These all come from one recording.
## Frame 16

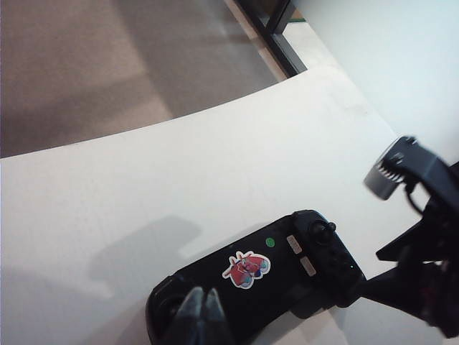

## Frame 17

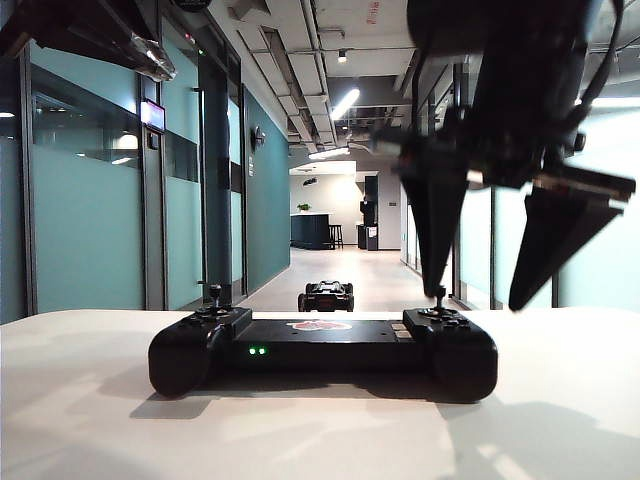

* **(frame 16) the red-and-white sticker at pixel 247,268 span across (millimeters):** 35
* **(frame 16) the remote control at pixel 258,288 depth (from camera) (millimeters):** 306
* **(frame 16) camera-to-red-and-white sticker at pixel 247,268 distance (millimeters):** 313
